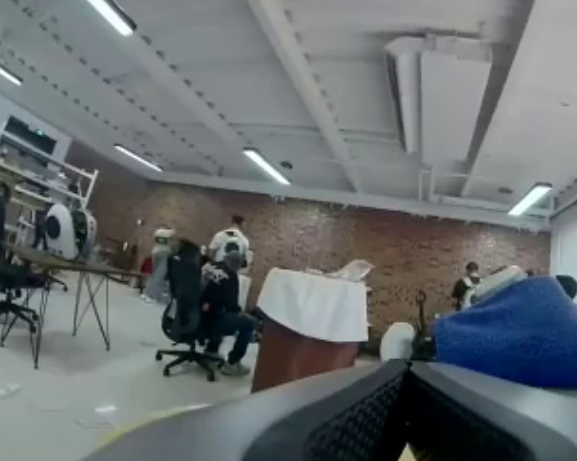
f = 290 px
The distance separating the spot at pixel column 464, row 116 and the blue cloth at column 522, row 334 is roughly 244.2 cm.
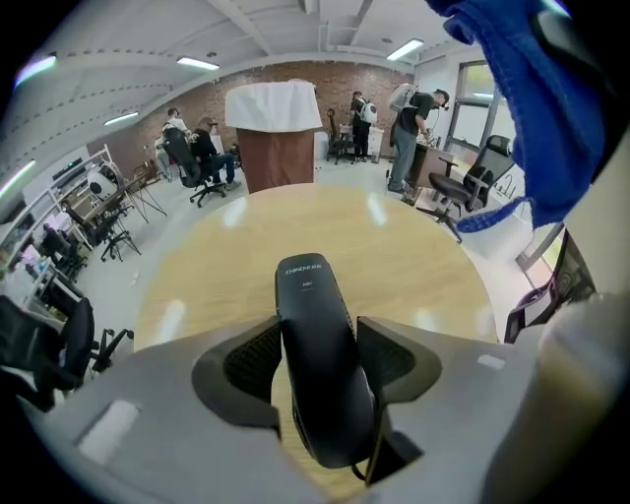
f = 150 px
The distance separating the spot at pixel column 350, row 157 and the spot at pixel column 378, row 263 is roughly 356.4 cm.
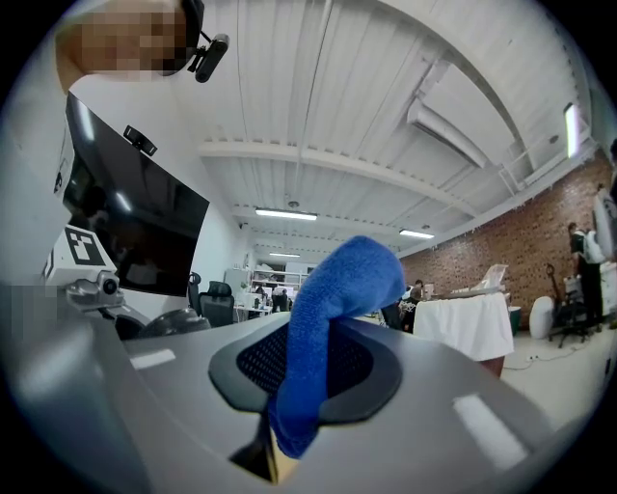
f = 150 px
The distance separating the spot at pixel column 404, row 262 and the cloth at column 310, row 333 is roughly 555.5 cm.
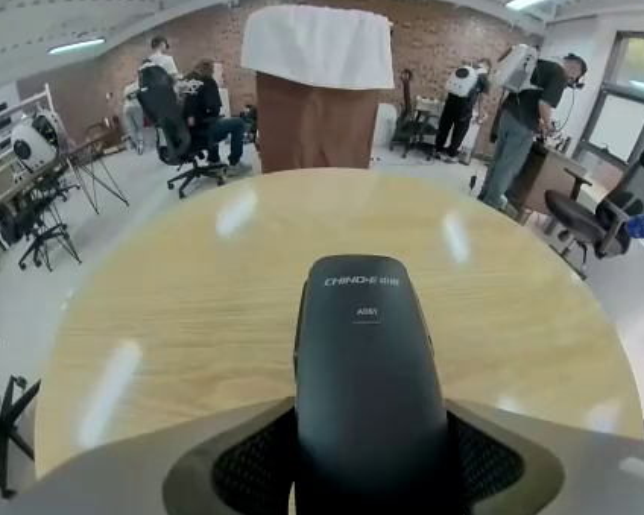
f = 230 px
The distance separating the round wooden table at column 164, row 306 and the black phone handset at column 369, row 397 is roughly 20.1 cm.
